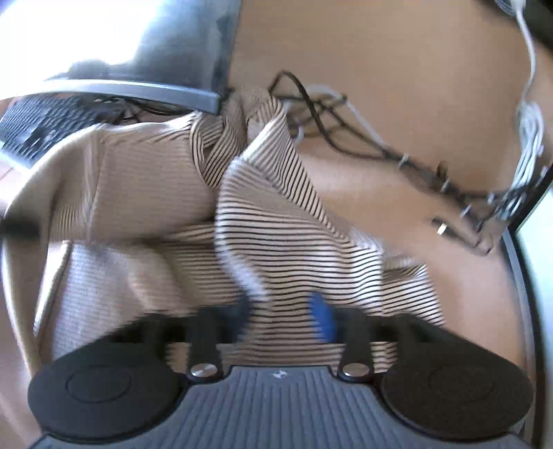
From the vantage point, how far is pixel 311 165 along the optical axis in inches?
12.81

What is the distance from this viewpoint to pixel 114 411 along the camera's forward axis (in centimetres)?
3.6

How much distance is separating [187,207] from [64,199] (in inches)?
3.34

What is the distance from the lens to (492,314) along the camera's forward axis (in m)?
0.225

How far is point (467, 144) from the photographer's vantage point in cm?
23.1

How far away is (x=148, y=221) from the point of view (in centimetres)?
14.2

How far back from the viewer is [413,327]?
72 mm

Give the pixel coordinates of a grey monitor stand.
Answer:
(138, 52)

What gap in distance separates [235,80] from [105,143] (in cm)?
27.4

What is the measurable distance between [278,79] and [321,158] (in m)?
0.130

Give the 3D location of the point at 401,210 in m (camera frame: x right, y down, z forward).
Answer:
(0.148, -0.029, 0.298)

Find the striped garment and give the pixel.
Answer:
[287, 242]

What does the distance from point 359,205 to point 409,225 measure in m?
0.069

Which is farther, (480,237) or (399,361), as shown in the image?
(480,237)

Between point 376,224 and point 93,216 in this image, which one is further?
point 376,224

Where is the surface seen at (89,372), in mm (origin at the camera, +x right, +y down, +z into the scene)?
(-49, 35, 43)

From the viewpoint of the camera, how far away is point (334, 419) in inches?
1.58

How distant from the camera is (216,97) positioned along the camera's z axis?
0.172 metres

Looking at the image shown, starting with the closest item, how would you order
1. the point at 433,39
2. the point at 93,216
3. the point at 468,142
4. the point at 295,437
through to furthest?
the point at 295,437, the point at 93,216, the point at 433,39, the point at 468,142
